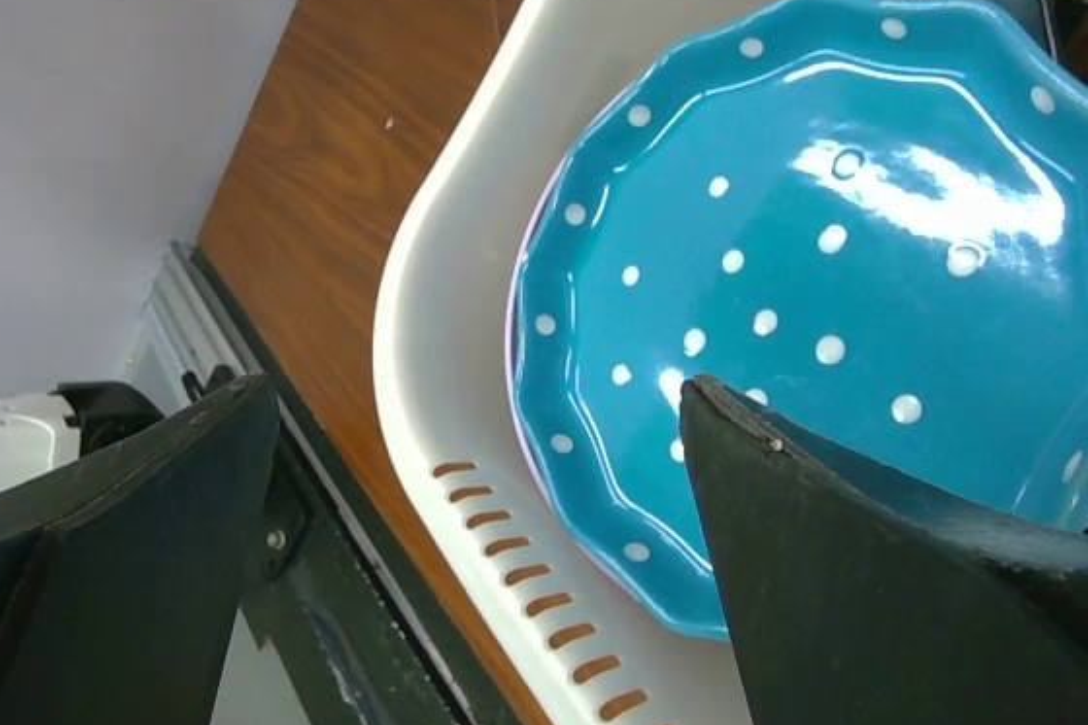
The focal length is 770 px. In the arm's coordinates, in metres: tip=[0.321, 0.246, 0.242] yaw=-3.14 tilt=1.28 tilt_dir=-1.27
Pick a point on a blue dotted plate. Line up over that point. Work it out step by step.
Blue dotted plate: pixel (822, 214)
Where the gripper would land: (753, 434)
Offset right in the image ≈ 0.029 m
Offset up in the image ≈ 0.062 m
Image right, in the arm's axes = (cos(yaw), sin(yaw)) = (cos(-3.14), sin(-3.14)) = (-1.000, -0.002)
Image up, in the arm's axes = (-sin(yaw), cos(yaw)) = (0.002, -1.000)
Move = offset right × image right + offset up × image up = 0.029 × (-1.000, -0.002) + 0.062 × (0.002, -1.000) = (-0.029, -0.062) m
Goal = tip + move = (0.321, 0.246) + (-0.029, -0.062) = (0.292, 0.184) m
Length of the move = √((-0.029)² + (-0.062)²) = 0.068 m
Lined up before moving (within 0.02 m)? 0.068 ≥ 0.02, so no
